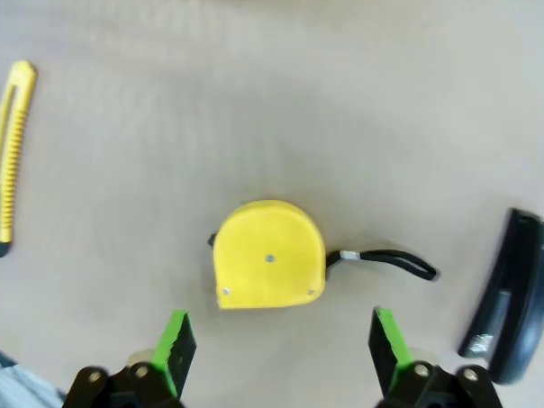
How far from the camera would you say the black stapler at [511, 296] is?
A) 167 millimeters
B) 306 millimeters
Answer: A) 167 millimeters
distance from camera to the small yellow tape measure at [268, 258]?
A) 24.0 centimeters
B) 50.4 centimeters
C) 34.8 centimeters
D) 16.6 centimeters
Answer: D) 16.6 centimeters
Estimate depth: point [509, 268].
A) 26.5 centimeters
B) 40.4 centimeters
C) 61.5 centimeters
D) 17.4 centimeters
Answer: D) 17.4 centimeters
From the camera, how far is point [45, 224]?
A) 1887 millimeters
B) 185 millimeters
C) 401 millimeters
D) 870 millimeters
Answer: B) 185 millimeters
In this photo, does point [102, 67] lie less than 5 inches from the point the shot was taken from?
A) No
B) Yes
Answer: A) No
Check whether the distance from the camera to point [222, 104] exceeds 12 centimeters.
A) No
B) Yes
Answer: B) Yes
